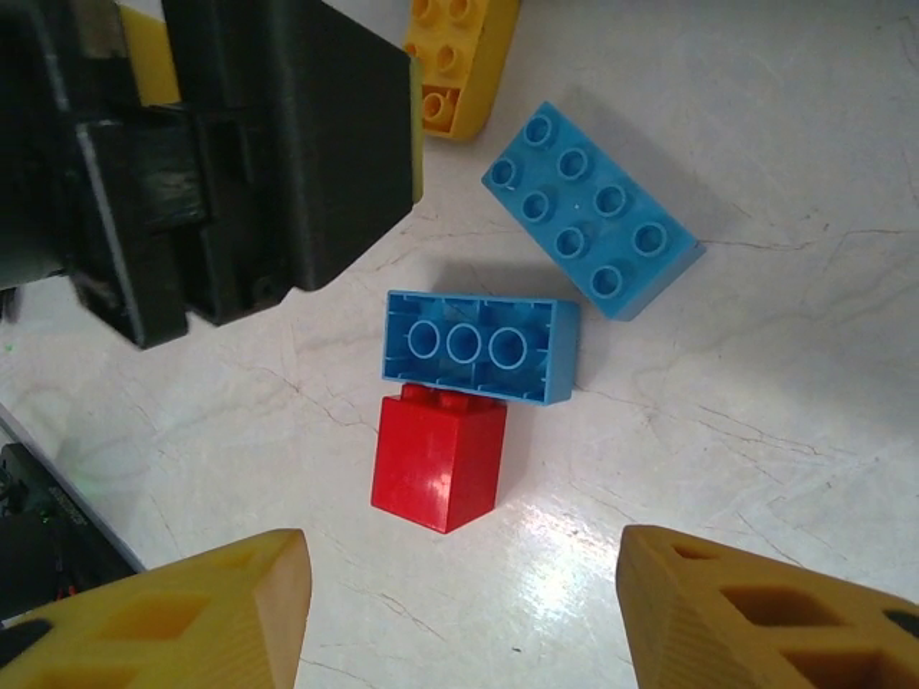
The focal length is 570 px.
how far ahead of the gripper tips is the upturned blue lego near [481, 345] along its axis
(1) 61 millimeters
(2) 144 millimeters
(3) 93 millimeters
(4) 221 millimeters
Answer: 3
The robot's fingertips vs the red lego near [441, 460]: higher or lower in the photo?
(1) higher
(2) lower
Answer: 2
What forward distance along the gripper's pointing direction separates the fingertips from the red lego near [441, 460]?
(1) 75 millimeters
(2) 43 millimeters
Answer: 1
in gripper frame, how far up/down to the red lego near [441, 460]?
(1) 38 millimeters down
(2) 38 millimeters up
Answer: 1
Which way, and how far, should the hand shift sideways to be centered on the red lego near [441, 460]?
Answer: 5 millimeters left
